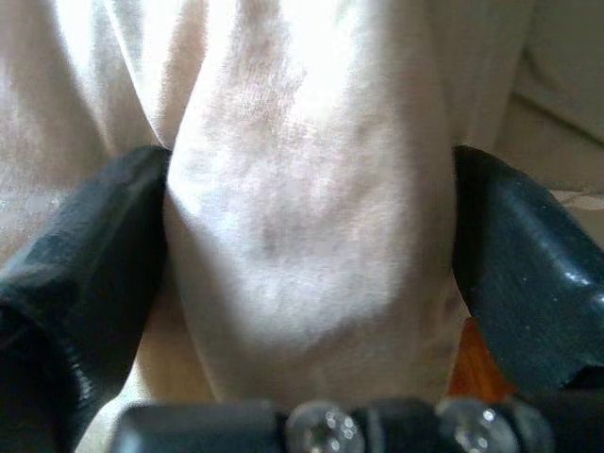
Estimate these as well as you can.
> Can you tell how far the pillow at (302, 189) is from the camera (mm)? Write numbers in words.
Sixty-seven millimetres
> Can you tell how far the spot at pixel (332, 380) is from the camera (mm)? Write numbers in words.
Seventy-five millimetres
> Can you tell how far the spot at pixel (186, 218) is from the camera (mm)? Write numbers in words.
Seventy-three millimetres
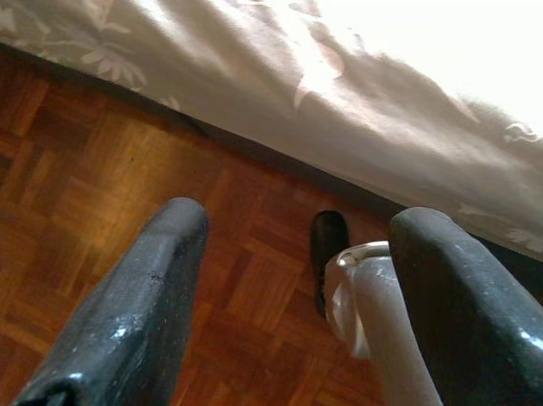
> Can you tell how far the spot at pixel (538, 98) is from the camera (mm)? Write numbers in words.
Two hundred twenty-two millimetres
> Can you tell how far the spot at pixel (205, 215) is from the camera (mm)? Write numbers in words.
Ninety-nine millimetres
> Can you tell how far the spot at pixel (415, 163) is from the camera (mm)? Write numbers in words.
Two hundred sixty-five millimetres
